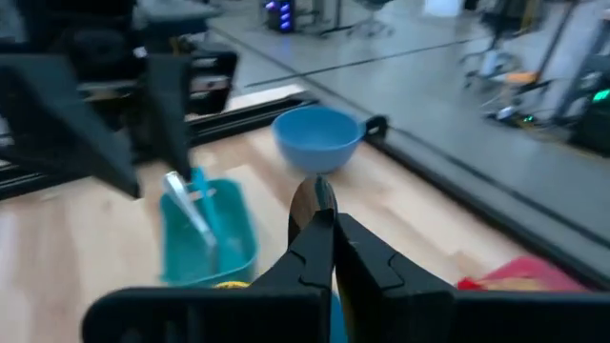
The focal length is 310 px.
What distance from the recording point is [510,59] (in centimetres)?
310.4

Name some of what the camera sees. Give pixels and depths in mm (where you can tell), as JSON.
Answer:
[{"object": "bowl", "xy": [317, 143]}, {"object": "teal basket", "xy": [206, 233], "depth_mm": 379}]

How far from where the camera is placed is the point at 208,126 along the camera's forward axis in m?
0.631

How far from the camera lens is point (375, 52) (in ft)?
13.282

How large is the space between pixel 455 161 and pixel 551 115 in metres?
1.220

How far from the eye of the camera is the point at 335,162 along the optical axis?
49.1cm

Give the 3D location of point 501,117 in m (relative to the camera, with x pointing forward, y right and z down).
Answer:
(2.572, 1.647, -0.458)

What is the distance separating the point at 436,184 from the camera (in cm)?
49.8

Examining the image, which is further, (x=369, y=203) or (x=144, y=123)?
(x=369, y=203)

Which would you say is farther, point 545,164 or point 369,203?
point 545,164

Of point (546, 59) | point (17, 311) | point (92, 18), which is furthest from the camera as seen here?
point (546, 59)

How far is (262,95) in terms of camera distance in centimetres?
78.1

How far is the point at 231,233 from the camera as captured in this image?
41.8 cm

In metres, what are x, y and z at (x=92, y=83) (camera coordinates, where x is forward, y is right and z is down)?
(0.179, -0.124, -0.052)

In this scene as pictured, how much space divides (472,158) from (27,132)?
240.4 cm

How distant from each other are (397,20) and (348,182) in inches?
228.06

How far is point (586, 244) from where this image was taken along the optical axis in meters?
1.544

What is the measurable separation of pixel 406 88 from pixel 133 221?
3.156 metres
